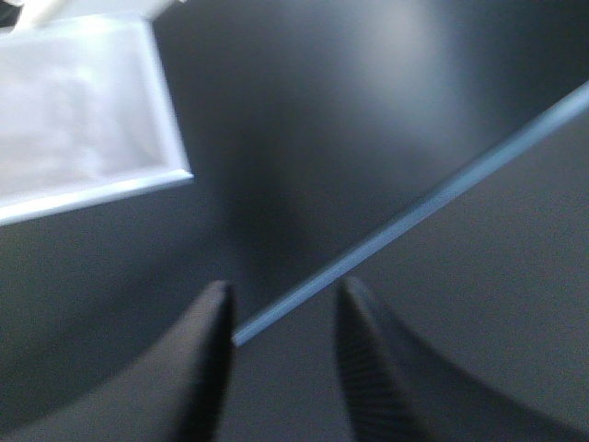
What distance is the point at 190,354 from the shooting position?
91 mm

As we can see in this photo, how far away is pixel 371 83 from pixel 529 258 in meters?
0.272

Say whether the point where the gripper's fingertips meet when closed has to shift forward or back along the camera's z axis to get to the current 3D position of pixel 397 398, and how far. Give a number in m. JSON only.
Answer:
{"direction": "back", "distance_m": 0.032}

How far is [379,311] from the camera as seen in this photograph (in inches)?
3.85

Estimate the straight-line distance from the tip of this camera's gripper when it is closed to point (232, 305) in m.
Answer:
0.017

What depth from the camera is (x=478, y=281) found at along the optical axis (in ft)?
1.416

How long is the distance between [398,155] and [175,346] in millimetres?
459

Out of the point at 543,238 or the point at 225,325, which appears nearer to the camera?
the point at 225,325

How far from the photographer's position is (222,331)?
0.163m

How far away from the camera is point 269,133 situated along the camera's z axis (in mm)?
569

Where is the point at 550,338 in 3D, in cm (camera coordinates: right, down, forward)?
(23.2, 11.8, 40.0)

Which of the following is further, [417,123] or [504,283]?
[417,123]

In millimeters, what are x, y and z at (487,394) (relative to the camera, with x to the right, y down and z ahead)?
(31, 29, 69)

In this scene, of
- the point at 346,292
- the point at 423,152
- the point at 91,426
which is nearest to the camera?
the point at 91,426

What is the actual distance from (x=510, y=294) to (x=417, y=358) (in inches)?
15.39

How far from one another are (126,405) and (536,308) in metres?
0.432

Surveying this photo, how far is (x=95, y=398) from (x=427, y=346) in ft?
0.186

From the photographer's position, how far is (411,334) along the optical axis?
3.49 inches

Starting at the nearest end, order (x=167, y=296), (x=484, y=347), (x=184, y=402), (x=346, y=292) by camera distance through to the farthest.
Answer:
(x=184, y=402)
(x=346, y=292)
(x=484, y=347)
(x=167, y=296)

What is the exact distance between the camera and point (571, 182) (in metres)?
0.450

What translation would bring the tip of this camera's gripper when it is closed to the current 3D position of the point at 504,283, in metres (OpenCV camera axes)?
(0.204, 0.045, 0.305)

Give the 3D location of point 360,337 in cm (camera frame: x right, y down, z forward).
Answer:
(1.9, 3.3, 11.1)

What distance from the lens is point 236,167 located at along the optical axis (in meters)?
0.550

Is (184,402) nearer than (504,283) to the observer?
Yes

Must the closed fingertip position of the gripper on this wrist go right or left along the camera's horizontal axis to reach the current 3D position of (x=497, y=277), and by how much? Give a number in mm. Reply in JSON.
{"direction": "right", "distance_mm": 199}

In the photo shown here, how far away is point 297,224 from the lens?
0.500 m
